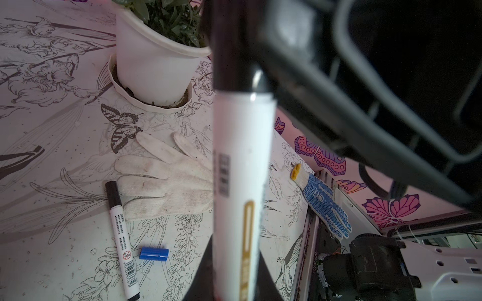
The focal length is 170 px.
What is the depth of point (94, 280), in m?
0.188
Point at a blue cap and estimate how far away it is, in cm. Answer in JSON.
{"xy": [149, 253], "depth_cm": 21.7}
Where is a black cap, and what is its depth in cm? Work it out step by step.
Position in the image: (111, 185)
Edge pixels: (109, 181), (115, 205)
Apparent size = sqrt((115 - 109)**2 + (205 - 181)**2) = 25 px
Physical size ~ 3.2 cm
Depth = focal length * physical size / apparent size = 170 * 3.2 / 25 = 21.8 cm
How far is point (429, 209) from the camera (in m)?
0.484
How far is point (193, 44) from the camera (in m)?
0.259
